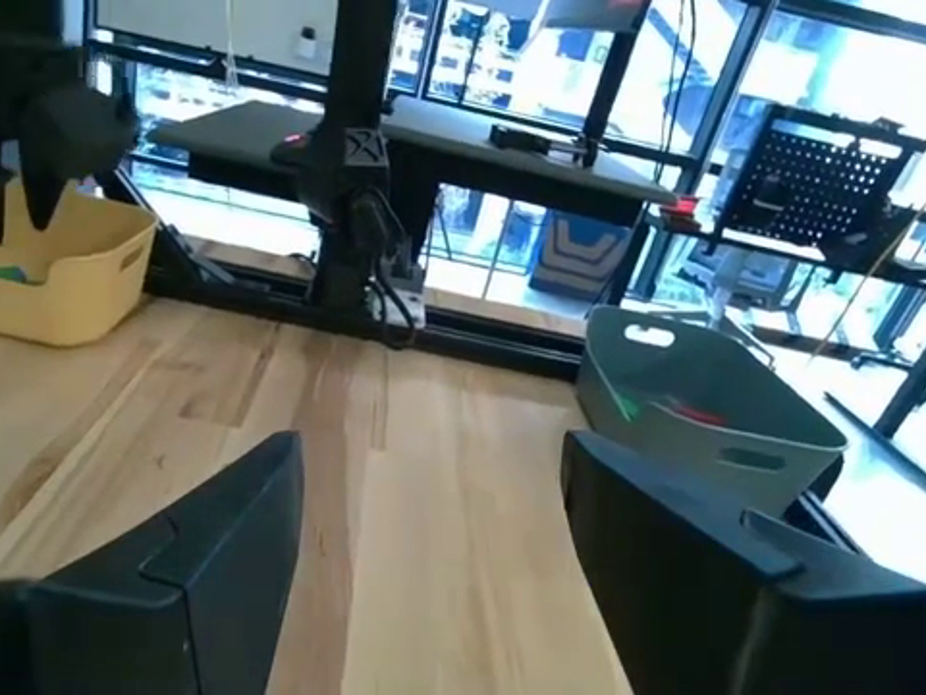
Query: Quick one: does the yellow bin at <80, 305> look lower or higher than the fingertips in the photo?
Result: higher
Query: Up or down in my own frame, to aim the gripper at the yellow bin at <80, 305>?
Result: down
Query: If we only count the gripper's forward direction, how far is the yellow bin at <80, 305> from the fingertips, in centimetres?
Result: 33.6 centimetres
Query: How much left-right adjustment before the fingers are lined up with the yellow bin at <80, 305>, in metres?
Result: left: 0.227 metres
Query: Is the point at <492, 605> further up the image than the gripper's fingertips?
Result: no
